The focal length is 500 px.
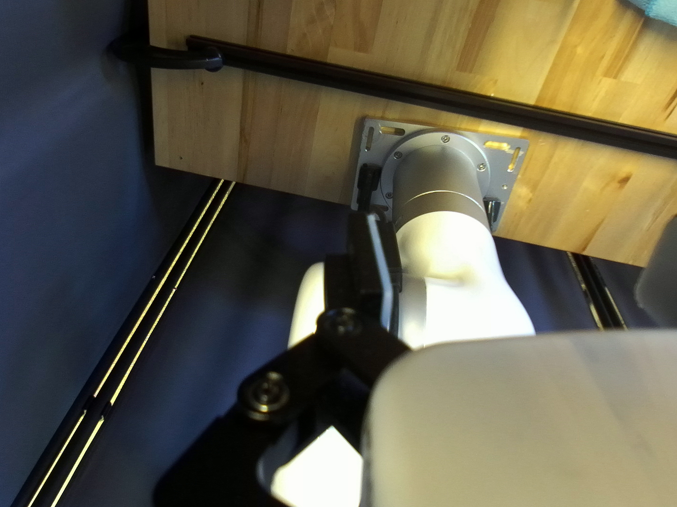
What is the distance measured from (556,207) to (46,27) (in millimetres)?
556

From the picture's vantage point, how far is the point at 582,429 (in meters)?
0.067

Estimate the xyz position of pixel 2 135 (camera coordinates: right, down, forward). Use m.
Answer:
(-0.264, -0.092, 0.376)

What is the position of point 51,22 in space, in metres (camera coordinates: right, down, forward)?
(-0.241, -0.194, 0.402)

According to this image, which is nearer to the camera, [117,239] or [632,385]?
[632,385]

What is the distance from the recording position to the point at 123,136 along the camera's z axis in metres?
0.571

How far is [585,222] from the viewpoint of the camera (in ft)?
2.015

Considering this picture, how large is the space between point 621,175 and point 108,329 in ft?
2.161

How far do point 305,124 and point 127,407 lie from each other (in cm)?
43.6

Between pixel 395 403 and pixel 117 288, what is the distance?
661mm

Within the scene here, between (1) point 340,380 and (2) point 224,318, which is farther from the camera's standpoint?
(2) point 224,318

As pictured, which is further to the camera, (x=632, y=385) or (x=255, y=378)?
(x=255, y=378)

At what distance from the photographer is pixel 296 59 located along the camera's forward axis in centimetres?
52.4

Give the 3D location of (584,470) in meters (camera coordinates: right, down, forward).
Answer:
(0.029, 0.026, 0.063)

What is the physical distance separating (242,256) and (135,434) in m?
0.353

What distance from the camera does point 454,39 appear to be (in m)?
0.507

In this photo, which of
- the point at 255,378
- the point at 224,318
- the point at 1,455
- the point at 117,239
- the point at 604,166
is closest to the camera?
the point at 255,378

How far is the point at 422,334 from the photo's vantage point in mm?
348

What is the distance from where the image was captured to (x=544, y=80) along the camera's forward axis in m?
0.522

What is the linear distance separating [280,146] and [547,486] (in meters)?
0.563

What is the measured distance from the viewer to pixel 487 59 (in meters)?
0.515

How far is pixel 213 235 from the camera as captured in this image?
903 mm

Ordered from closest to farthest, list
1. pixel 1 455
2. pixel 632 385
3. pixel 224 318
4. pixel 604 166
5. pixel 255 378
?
1. pixel 632 385
2. pixel 255 378
3. pixel 1 455
4. pixel 604 166
5. pixel 224 318
